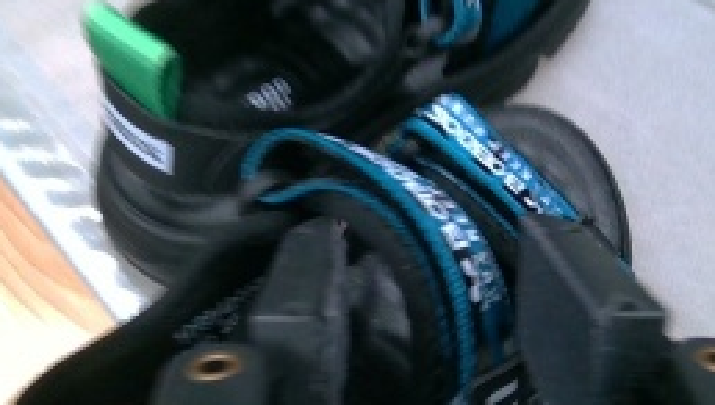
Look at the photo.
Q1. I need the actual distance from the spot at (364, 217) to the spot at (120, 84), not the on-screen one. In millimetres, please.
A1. 66

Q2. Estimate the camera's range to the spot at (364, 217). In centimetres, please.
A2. 10.0

